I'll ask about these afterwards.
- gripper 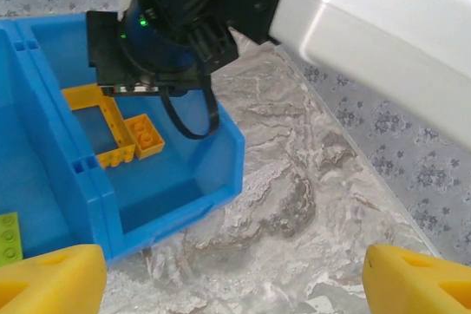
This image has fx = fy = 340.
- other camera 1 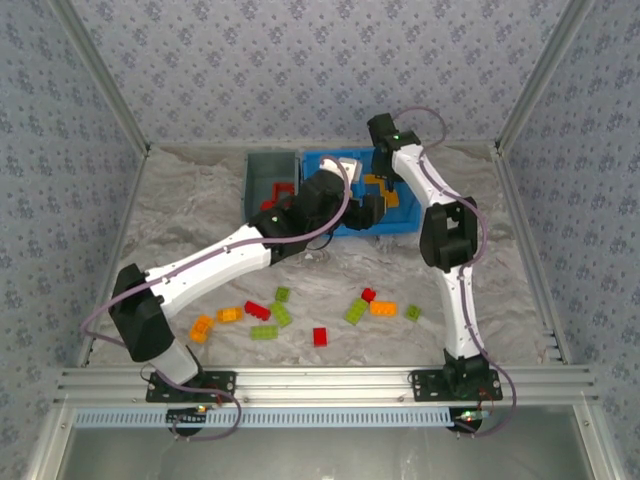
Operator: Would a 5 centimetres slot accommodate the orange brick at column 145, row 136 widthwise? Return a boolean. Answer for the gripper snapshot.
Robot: true
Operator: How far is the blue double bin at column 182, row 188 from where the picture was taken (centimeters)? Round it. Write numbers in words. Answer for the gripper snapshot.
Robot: forty-one centimetres
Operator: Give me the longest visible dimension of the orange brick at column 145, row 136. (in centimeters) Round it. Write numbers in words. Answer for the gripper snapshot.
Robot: five centimetres
